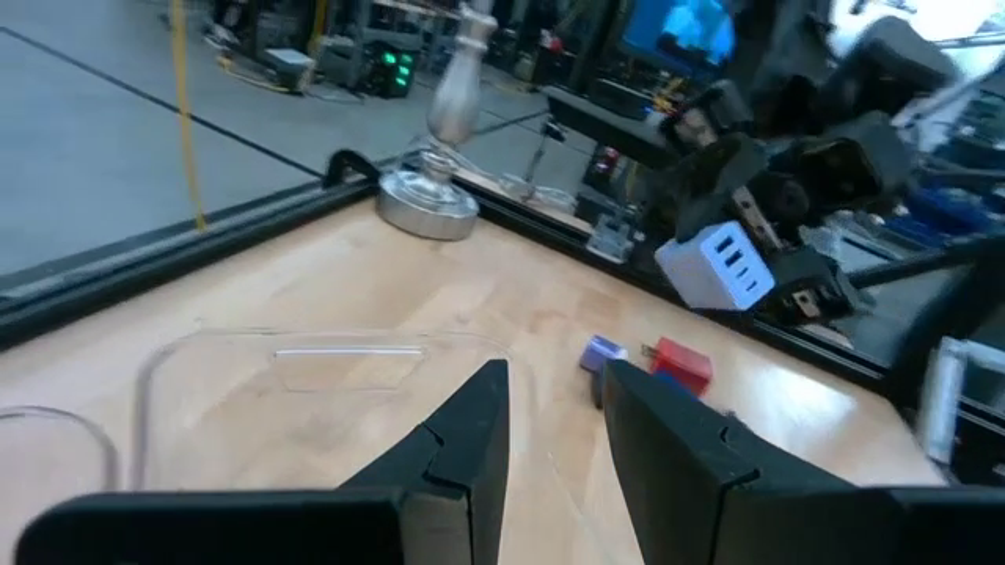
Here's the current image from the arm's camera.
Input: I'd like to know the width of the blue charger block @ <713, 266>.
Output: roughly 5.1 cm
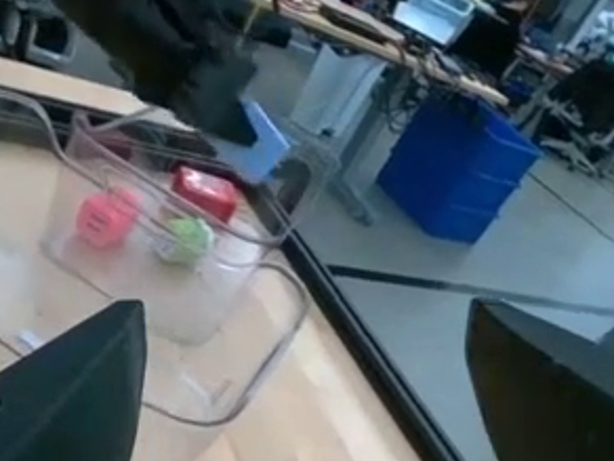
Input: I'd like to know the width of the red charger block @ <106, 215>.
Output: roughly 4.2 cm
